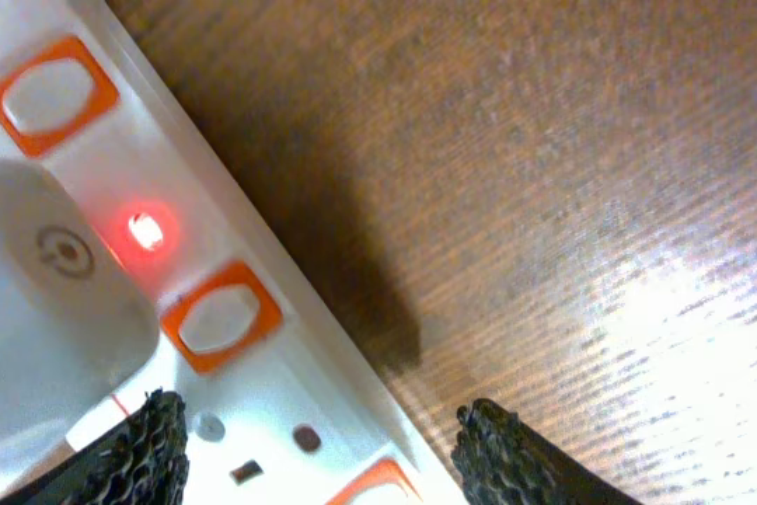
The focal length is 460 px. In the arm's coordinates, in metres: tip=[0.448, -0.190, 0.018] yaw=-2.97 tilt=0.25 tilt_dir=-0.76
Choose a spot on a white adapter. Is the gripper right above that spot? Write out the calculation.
White adapter: pixel (23, 324)
Going straight down, the gripper lands at: (330, 411)
Offset right in the picture ≈ -0.038 m
Offset up in the picture ≈ 0.031 m
Picture right, in the arm's axes = (cos(yaw), sin(yaw)) = (cos(-2.97), sin(-2.97)) = (-0.985, -0.171)
Picture up, in the arm's axes = (-sin(yaw), cos(yaw)) = (0.171, -0.985)
Move = offset right * picture right + offset up * picture up = -0.038 * (-0.985, -0.171) + 0.031 * (0.171, -0.985) = (0.043, -0.024) m
Target = tip + move = (0.448, -0.190) + (0.043, -0.024) = (0.491, -0.214) m
Distance to move = sqrt(0.043^2 + (-0.024)^2) = 0.049 m
Lined up (within 0.02 m)? 0.049 >= 0.02, so no
